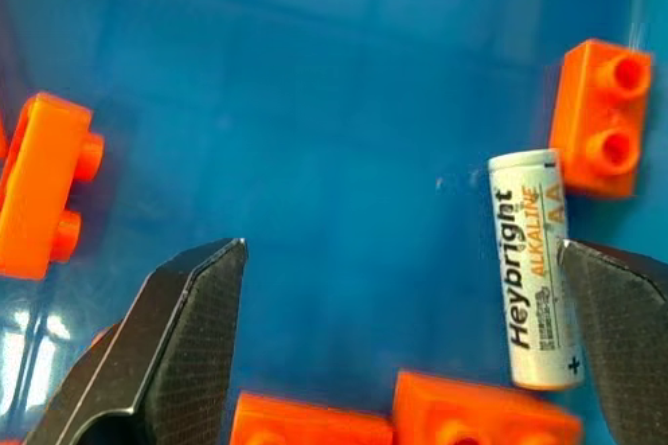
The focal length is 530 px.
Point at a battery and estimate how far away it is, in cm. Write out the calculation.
Location: (536, 269)
Edge pixels: (523, 152), (546, 389)
Size in pixels = √((546 - 523)² + (389 - 152)²) = 238 px
Physical size ≈ 5.3 cm
Depth = focal length · physical size / size in pixels = 530 · 5.3 / 238 = 11.8 cm
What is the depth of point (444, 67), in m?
0.133
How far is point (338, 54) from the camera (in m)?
0.131
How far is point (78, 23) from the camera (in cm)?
12.4
